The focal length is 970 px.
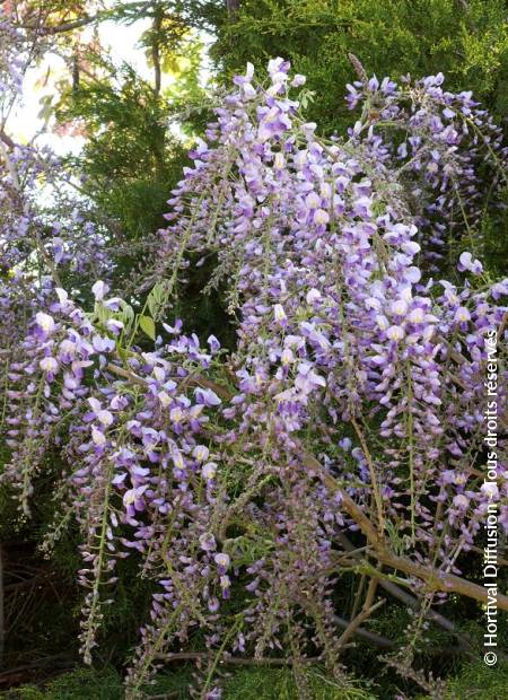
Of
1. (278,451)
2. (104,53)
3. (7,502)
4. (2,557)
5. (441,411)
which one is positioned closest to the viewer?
(278,451)

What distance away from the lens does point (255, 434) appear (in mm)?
1738

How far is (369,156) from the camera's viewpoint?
7.86ft

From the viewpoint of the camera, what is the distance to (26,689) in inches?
93.1

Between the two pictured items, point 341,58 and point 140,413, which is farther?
point 341,58

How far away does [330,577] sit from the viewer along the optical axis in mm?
2930

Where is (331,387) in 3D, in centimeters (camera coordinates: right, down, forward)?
(16, 8, 197)

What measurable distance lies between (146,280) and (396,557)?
0.91 m

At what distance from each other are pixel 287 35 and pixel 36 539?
1.99 metres

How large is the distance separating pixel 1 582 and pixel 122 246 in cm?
108

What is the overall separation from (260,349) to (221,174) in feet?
1.24

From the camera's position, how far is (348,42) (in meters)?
3.14

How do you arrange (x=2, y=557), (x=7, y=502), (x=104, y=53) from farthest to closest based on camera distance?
(x=104, y=53) > (x=2, y=557) > (x=7, y=502)

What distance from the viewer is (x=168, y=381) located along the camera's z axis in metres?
1.92

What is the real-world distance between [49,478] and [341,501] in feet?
4.22

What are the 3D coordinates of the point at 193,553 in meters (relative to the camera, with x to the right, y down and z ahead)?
(-0.12, 0.41, 1.93)

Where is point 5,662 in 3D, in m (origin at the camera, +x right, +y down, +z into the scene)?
(-0.76, 0.95, 2.94)

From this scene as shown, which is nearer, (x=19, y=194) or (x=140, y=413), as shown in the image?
(x=140, y=413)

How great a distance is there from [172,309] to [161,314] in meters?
1.18

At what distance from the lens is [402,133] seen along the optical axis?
3.18 m

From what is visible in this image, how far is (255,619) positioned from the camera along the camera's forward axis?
211 centimetres

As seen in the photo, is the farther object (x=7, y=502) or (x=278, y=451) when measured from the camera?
(x=7, y=502)

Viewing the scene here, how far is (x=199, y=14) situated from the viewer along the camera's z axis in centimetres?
395
